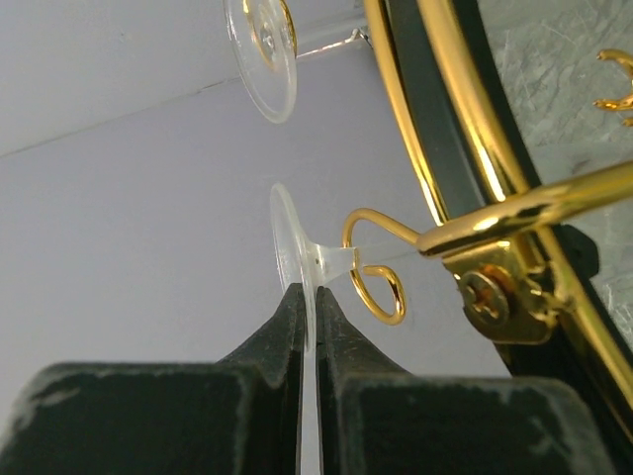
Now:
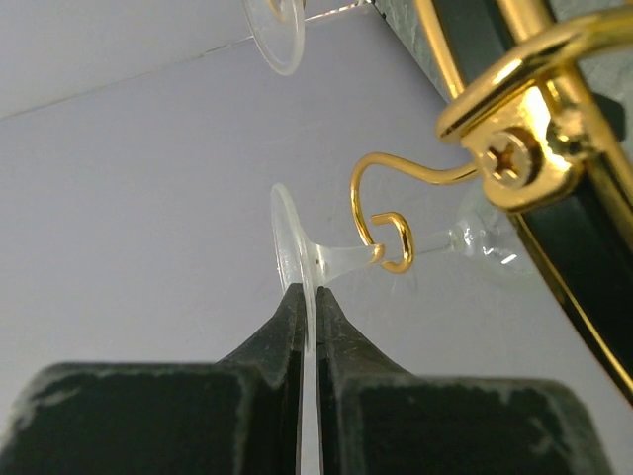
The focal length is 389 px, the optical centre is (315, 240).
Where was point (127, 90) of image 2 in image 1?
[125, 126]
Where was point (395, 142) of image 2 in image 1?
[389, 175]
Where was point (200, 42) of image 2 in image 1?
[197, 79]
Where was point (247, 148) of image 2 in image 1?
[244, 183]
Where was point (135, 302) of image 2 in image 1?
[130, 340]
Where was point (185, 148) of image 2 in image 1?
[182, 184]
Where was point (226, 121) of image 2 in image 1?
[222, 156]
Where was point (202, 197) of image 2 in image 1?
[198, 232]
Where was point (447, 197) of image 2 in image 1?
hidden
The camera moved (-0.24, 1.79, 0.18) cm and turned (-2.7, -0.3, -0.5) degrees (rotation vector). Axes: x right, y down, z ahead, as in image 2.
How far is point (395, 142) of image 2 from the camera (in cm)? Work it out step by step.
Match in image 1: (389, 175)
Lens distortion: small
Corrected for the turn = (389, 175) rotated by (2.7, 0.3, 0.5) degrees = (392, 157)
Parallax in y = 157 - 142 = 15 px
Pixels from centre = 157 - 240 = -83 px
Depth = (focal length * move down - pixels from centre * move ahead) / parallax = (389 * 1.79 - (-83) * 0.18) / 15 = (696.31 - (-14.94)) / 15 = 711.25 / 15 = 47.4 cm
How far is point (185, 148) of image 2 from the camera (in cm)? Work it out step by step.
Match in image 1: (182, 184)
Lens distortion: small
Corrected for the turn = (182, 184) rotated by (2.7, 0.3, 0.5) degrees = (184, 164)
Parallax in y = 164 - 148 = 16 px
Pixels from centre = 164 - 240 = -76 px
Depth = (focal length * move down - pixels from centre * move ahead) / parallax = (389 * 1.79 - (-76) * 0.18) / 16 = (696.31 - (-13.68)) / 16 = 709.99 / 16 = 44.4 cm
